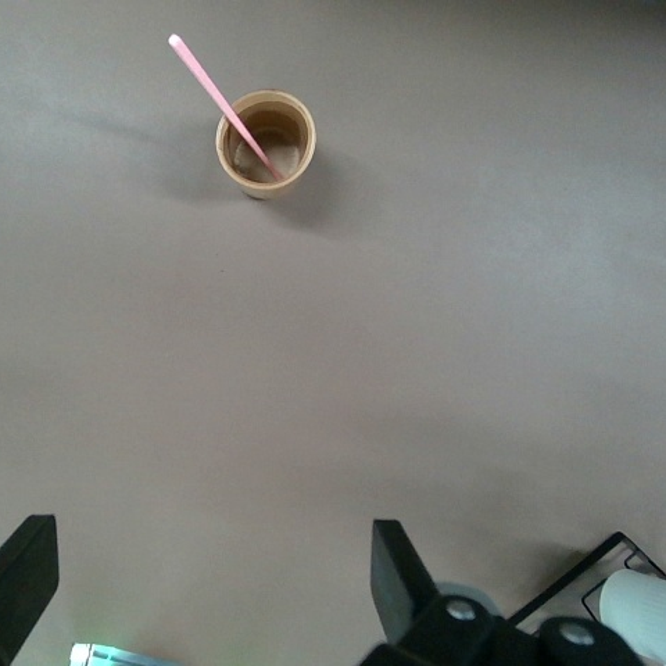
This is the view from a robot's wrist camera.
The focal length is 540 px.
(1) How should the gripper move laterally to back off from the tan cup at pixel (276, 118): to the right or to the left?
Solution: Left
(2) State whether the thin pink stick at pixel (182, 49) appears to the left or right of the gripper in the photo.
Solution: Left
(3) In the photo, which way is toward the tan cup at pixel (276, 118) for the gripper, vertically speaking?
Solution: Up
